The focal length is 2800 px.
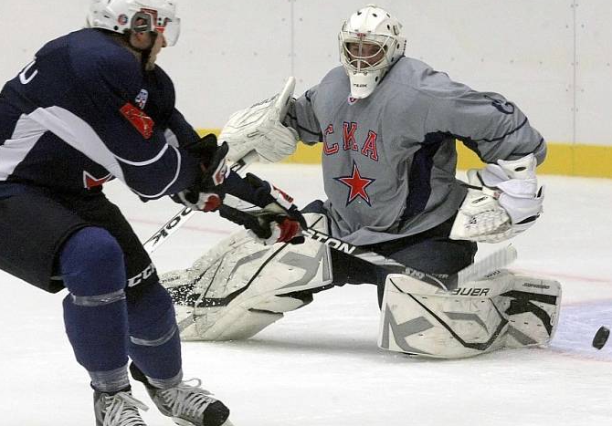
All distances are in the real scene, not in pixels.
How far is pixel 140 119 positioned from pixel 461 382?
1841mm

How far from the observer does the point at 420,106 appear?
24.3ft

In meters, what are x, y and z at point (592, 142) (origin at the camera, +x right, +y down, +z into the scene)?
(1.50, -0.37, 14.65)

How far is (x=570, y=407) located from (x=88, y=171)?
4.45 feet

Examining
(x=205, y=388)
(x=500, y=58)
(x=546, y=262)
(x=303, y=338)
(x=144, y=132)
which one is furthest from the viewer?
(x=500, y=58)

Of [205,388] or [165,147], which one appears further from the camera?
[205,388]

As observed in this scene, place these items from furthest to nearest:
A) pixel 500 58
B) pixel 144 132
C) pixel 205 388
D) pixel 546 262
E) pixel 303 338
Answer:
pixel 500 58
pixel 546 262
pixel 303 338
pixel 205 388
pixel 144 132

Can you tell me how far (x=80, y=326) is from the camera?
5185mm

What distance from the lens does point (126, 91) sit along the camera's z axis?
508 centimetres

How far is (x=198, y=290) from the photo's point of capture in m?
7.84

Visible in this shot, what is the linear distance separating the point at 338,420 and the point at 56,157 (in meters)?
1.03

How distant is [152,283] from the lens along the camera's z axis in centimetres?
570

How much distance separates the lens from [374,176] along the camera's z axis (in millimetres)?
7611

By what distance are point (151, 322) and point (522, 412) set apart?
909 millimetres

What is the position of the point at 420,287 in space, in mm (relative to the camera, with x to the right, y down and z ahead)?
(298, 194, 7260)

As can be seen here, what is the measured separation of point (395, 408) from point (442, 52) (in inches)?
367

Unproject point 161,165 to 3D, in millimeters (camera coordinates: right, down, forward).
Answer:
(-268, -88, 5182)

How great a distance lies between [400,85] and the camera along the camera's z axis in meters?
7.57

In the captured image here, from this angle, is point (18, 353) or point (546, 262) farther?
point (546, 262)

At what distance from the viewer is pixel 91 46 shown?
203 inches

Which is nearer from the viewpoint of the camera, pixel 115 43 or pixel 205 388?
pixel 115 43

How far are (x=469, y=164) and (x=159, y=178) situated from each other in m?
10.1

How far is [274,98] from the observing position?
26.9ft
